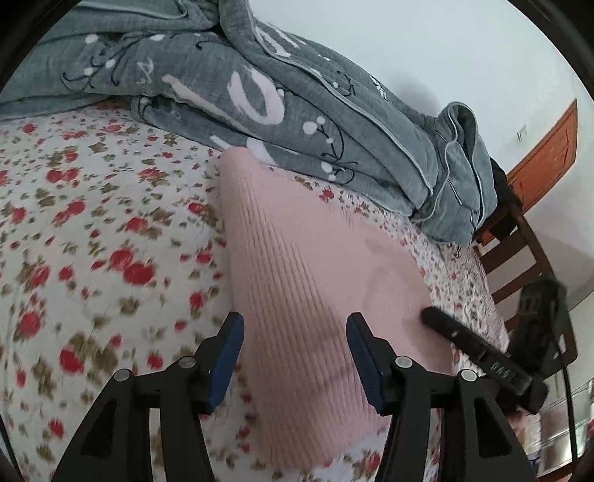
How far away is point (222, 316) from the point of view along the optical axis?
167 mm

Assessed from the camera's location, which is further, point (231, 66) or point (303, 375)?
point (231, 66)

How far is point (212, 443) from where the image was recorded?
3.86 inches

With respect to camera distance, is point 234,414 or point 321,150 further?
point 321,150

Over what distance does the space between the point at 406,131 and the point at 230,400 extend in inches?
20.09

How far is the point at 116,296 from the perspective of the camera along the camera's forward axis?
0.407 ft

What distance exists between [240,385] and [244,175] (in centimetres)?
18.0

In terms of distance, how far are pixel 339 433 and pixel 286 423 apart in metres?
0.031

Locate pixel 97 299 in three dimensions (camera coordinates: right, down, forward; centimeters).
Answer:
(-13.8, 3.7, 11.4)

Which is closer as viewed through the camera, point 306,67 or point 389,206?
point 306,67

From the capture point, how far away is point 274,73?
26.6cm

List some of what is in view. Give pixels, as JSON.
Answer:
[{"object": "floral sheet", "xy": [72, 260]}]

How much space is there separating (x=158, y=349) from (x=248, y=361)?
62 mm

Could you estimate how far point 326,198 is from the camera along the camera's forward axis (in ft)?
1.192

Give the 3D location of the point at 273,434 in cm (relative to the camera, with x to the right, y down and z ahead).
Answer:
(-1.4, 11.2, 10.1)

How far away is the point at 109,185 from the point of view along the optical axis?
0.562ft

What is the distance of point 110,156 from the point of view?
18.9 centimetres

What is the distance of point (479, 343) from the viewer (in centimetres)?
13.0
